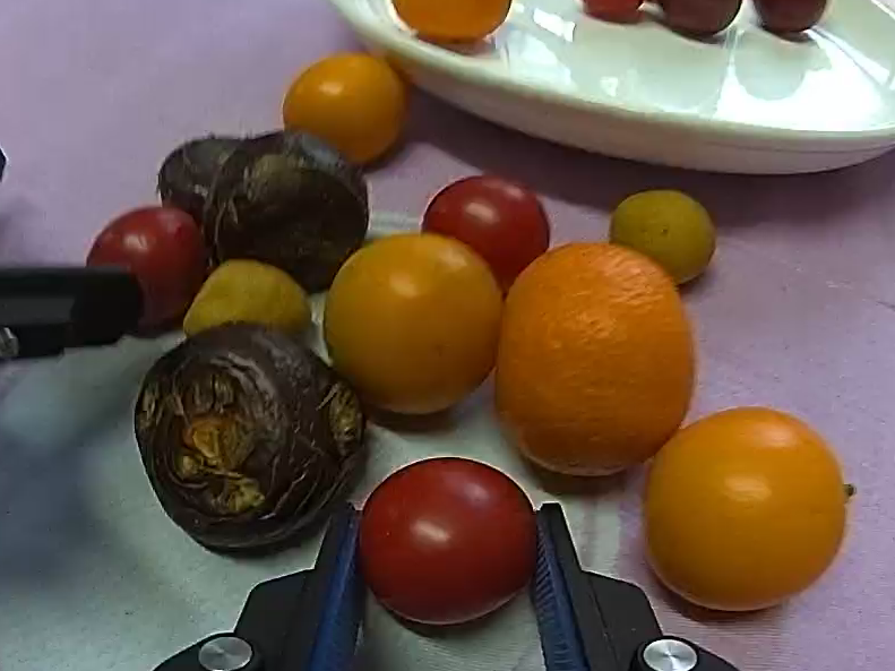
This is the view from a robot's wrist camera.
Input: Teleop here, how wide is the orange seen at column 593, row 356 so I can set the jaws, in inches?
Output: 1.4
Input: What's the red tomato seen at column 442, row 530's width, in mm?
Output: 29
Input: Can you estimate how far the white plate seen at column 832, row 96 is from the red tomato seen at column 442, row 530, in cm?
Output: 24.2
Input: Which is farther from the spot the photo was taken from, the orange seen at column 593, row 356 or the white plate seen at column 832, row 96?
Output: white plate
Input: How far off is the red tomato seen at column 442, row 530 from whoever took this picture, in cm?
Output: 10.5
